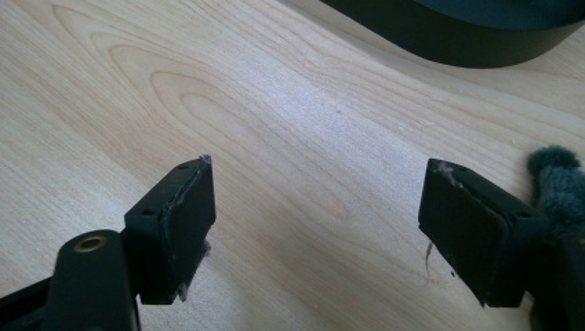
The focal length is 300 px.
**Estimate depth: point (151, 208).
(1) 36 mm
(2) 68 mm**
2

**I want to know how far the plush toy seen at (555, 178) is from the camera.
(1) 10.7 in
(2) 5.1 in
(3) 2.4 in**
2

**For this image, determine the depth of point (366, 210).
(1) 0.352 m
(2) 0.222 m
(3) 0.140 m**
3

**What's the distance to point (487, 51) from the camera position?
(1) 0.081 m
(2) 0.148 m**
2

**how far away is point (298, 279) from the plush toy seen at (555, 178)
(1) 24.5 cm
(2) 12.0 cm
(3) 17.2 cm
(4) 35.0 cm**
2

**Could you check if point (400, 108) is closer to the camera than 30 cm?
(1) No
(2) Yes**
2

